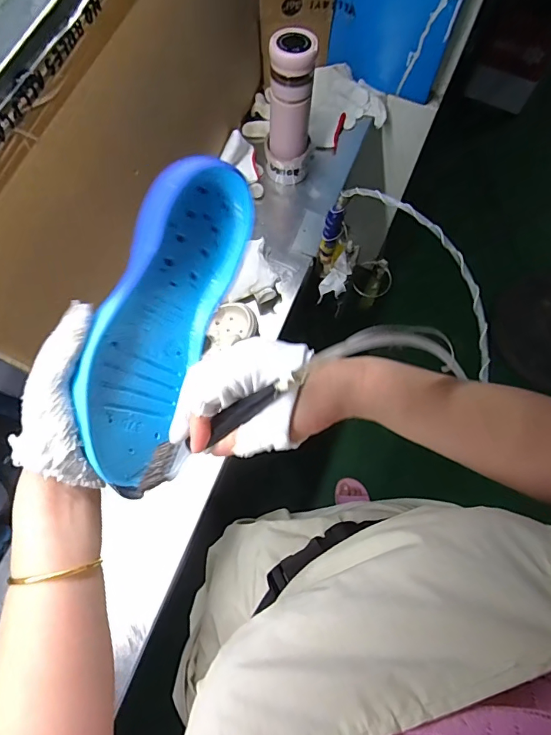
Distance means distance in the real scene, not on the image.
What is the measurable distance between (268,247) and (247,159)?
7.21 inches

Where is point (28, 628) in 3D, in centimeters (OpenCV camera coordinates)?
(-16.3, 17.2, 29.6)

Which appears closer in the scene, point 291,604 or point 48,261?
point 291,604

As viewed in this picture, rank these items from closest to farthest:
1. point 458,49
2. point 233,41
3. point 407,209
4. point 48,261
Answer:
point 48,261
point 407,209
point 233,41
point 458,49

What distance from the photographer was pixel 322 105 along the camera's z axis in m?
0.888

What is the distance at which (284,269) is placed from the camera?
79.3 cm

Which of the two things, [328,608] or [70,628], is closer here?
[328,608]

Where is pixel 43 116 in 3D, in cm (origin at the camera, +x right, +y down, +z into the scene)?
(-21.1, -22.8, 40.8)

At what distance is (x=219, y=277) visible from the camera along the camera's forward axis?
14.38 inches

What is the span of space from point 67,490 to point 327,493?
1.115 metres

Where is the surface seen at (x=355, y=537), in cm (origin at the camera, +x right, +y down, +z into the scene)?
(5.8, 12.3, 32.5)

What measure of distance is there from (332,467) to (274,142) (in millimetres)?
917

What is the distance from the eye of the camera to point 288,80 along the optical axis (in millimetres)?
676

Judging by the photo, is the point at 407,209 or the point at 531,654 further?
the point at 407,209

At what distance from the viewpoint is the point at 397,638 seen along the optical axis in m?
0.227

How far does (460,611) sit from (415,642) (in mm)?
27

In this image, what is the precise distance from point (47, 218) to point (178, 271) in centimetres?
19.2

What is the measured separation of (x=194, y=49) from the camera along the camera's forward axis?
624 mm

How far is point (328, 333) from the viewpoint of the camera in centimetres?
133.4

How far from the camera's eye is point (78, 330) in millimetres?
315

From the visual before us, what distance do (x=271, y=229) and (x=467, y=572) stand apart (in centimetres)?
69.9

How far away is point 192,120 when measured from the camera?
2.245 ft

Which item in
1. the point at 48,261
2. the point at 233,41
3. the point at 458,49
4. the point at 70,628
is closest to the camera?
the point at 70,628
